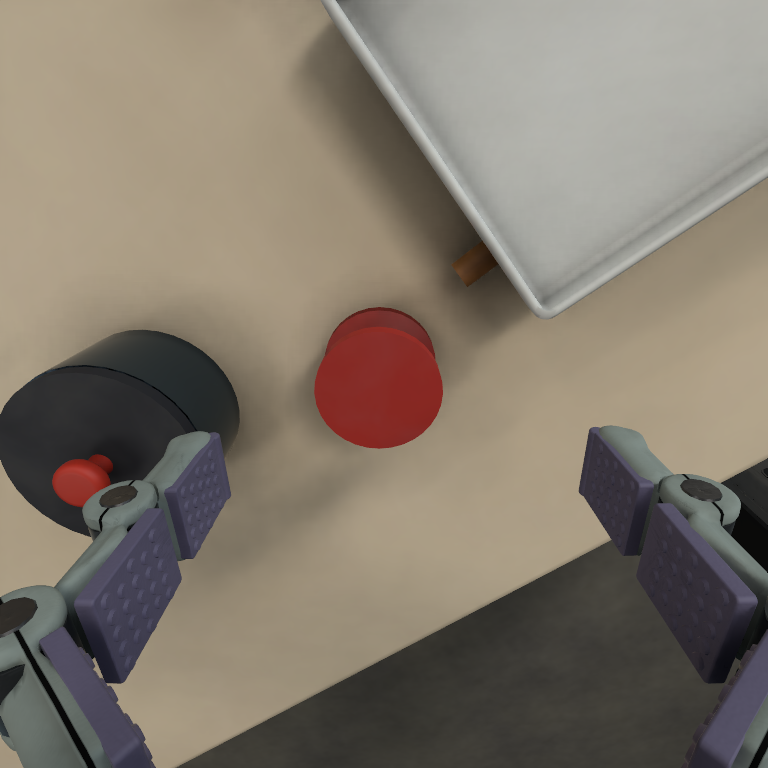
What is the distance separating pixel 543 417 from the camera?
0.312 metres

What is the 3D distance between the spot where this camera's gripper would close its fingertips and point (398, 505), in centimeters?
21.6

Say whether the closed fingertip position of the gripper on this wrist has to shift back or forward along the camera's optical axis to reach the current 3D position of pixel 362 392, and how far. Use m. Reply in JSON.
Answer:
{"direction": "forward", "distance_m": 0.112}

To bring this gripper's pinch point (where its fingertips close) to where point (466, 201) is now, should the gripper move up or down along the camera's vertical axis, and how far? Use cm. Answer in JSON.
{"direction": "up", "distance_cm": 10.8}

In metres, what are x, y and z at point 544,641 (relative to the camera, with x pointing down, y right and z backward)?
(0.834, 0.520, -1.491)

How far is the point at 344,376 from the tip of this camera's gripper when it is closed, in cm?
11.5

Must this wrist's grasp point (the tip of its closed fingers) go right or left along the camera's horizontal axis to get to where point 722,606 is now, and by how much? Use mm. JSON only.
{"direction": "right", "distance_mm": 54}

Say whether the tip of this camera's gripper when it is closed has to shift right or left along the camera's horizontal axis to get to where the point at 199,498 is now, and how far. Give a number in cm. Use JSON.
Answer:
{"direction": "left", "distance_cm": 5.4}

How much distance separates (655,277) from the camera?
0.895 ft

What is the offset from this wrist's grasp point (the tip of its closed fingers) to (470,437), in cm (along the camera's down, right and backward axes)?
(1.4, 5.4, -18.1)

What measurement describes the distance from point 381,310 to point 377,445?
8.0 centimetres

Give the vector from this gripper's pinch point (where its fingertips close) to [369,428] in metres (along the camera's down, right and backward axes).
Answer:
(0.002, -0.014, -0.121)

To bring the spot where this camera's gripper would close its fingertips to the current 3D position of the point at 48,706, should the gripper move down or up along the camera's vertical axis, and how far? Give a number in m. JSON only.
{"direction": "down", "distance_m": 0.023}

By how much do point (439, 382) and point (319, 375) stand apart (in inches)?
2.54

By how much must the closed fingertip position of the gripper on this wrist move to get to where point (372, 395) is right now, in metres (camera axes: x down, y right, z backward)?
(-0.017, -0.012, -0.113)

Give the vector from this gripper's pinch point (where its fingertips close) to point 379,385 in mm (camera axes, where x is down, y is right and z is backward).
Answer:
(-22, -8, -110)

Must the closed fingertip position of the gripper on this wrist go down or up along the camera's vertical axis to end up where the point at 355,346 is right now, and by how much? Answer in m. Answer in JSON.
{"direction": "up", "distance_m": 0.042}

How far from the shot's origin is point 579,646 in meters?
1.499

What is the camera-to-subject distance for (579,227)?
235mm

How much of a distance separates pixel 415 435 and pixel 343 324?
0.080 metres
